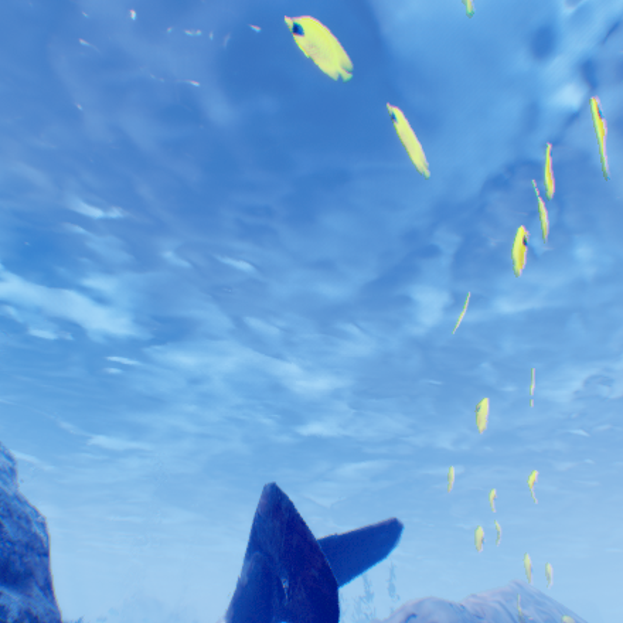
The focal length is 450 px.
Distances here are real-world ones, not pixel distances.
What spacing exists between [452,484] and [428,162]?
22510mm

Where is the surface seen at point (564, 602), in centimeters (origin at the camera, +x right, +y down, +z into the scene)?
(2736, 3174, 4753)

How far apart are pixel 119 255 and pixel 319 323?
704 centimetres

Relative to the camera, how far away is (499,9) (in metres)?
9.44

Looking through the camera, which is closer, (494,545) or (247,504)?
(247,504)

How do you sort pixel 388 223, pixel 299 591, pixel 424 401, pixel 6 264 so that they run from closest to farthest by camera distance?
1. pixel 299 591
2. pixel 388 223
3. pixel 6 264
4. pixel 424 401

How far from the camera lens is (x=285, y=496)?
17.4ft

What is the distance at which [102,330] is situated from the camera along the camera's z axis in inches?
672

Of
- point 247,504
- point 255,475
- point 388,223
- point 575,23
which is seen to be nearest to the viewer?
point 575,23

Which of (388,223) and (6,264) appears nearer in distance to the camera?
(388,223)

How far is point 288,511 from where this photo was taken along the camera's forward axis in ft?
17.3

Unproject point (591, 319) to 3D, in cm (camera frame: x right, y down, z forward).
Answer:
(935, 38, 1591)

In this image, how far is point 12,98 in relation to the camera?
10.7m

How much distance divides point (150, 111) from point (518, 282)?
11.5 meters

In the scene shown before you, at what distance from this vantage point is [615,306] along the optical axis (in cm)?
1542

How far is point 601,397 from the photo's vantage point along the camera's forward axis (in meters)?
19.6

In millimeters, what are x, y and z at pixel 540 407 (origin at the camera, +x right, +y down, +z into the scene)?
(10071, 4358, 20348)

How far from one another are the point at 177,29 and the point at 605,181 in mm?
10514

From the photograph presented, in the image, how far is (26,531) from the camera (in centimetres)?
537

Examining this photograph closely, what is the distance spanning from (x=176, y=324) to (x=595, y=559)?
44.8 m

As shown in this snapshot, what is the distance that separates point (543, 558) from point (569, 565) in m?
4.05

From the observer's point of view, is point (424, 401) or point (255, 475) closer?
point (424, 401)

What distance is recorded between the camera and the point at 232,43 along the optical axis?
985 cm
